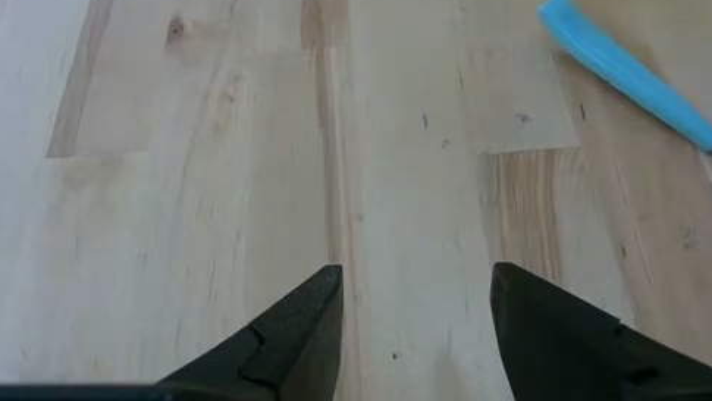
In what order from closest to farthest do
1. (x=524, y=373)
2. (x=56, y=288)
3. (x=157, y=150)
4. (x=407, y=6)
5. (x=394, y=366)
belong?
(x=524, y=373) < (x=394, y=366) < (x=56, y=288) < (x=157, y=150) < (x=407, y=6)

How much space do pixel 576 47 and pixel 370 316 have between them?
0.450ft

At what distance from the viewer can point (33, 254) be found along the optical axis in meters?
0.183

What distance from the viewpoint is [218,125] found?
0.664 ft

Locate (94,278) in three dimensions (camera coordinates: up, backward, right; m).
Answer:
(-0.028, -0.176, -0.095)

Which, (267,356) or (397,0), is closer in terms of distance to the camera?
(267,356)

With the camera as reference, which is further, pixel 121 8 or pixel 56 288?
pixel 121 8

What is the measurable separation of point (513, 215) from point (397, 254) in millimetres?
45

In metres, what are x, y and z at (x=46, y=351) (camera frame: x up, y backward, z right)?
(-0.052, -0.166, -0.106)

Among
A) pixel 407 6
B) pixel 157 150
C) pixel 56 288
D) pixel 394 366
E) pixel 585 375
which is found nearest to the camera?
pixel 585 375

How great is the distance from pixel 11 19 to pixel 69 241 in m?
0.138

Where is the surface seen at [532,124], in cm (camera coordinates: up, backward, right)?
(3.1, -18.9, 7.1)

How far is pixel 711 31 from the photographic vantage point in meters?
0.203

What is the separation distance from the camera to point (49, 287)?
17.6 cm

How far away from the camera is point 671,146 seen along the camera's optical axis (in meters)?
0.179

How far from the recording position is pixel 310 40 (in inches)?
8.66

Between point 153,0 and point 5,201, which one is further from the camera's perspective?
point 153,0

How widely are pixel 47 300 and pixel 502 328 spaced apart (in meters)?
0.161

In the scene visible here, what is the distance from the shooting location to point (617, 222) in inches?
6.58

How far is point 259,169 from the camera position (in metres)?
0.191

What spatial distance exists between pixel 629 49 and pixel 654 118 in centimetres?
3.8

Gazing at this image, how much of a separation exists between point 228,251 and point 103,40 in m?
0.133

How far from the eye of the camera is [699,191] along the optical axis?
170mm
